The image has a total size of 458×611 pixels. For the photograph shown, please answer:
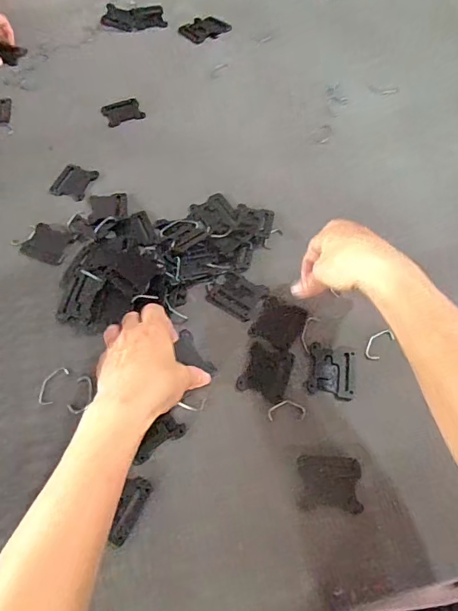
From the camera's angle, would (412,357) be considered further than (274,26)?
No

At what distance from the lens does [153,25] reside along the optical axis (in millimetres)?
734

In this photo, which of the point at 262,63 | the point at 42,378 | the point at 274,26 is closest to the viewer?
the point at 42,378

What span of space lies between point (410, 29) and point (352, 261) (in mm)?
516

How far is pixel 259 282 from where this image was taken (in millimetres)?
471

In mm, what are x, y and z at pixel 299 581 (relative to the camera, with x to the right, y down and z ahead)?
(52, 206, 337)

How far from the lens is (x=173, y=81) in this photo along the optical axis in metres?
0.667

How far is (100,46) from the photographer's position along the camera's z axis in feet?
2.305

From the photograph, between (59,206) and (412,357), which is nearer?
(412,357)

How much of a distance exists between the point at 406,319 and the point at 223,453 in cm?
18.4

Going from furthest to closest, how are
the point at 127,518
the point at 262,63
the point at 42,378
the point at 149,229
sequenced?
the point at 262,63 > the point at 149,229 > the point at 42,378 > the point at 127,518

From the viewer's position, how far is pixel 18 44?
2.321ft

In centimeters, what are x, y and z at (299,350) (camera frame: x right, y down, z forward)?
(6.7, 4.3, 43.3)

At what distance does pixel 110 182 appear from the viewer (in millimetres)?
551

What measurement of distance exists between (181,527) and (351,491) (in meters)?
0.139

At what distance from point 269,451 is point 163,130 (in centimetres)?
43.4

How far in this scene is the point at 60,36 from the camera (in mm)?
716

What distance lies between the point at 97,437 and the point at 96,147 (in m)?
0.428

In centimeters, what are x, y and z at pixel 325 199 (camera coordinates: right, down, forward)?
(11.3, -12.4, 53.0)

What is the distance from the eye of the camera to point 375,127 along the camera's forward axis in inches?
23.37

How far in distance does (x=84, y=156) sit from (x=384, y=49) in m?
0.455

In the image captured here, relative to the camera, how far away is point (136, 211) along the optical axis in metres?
0.523

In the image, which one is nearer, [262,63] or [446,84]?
[446,84]
